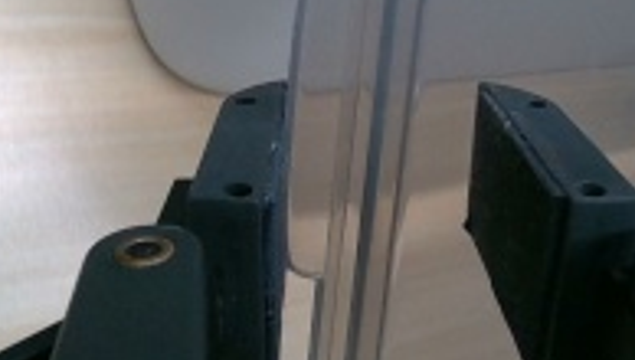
(1) How far back from the lens is the surface at [302, 162]?
Solution: 4.1 in.
(2) what is distance between the surface at [47, 135] and the surface at [8, 283]
Solution: 1.7 in.
(3) Is it the case that the surface at [207, 260] is closer to the camera than the surface at [256, 40]? Return a boolean.
Solution: True
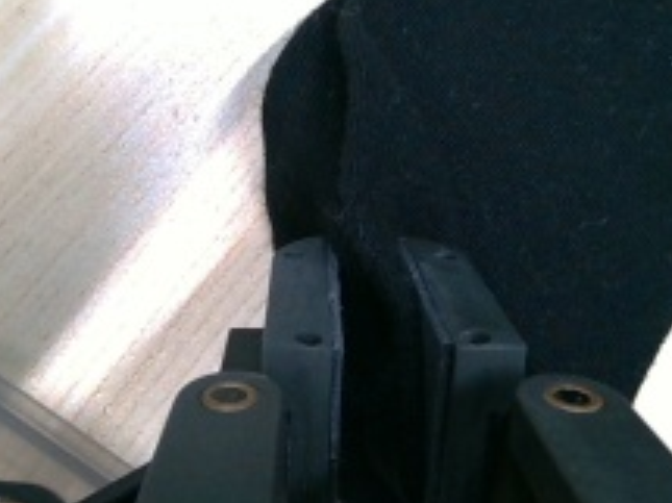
(4) How far back from the lens is the surface at [623, 413]?
Solution: 2.5 in.
(5) what is distance between the surface at [235, 395] and the surface at [392, 101]
Solution: 2.4 in.
